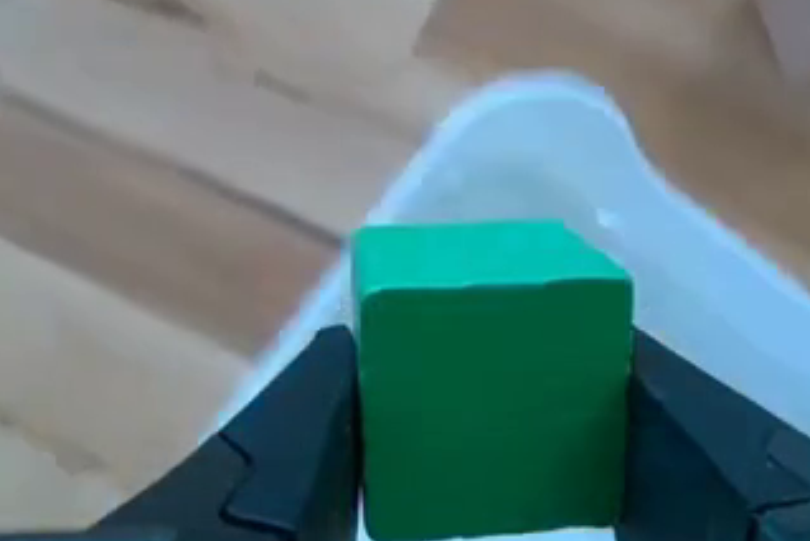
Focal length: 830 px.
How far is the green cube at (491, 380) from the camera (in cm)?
8.9
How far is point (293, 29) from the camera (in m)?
0.240
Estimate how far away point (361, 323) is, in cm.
8.6
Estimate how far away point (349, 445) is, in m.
0.088
